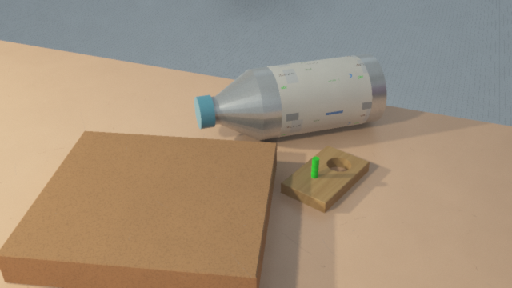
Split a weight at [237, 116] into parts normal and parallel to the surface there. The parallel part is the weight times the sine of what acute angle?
84°.
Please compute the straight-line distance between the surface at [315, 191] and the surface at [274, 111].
3.4 in.
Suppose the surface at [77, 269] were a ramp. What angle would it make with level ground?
90°.
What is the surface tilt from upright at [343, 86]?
39°.
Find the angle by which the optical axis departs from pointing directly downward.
57°.
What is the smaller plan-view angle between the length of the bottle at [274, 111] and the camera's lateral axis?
17°.
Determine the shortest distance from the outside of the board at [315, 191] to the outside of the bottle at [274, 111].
0.9 in.
